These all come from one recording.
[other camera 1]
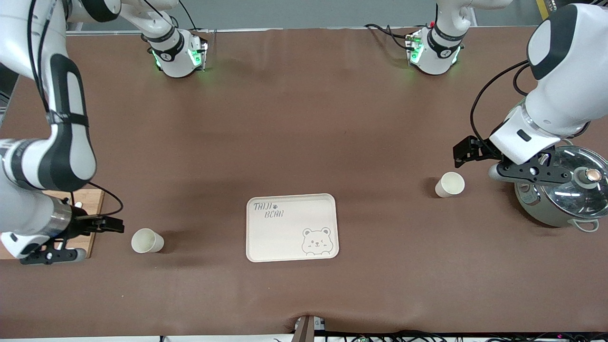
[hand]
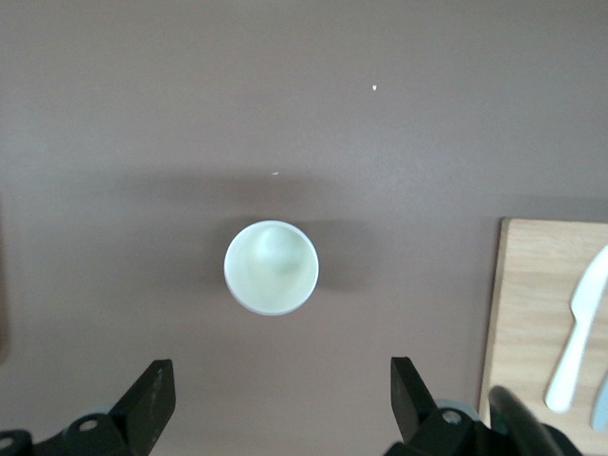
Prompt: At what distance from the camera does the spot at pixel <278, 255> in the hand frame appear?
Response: 37.3 cm

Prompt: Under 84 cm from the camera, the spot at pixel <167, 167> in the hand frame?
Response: Yes

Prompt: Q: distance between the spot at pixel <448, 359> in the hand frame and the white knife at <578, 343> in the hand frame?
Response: 12.2 cm

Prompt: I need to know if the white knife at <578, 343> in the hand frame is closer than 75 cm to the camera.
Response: Yes

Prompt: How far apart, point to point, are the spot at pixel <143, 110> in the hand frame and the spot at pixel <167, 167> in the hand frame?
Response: 6.0 cm

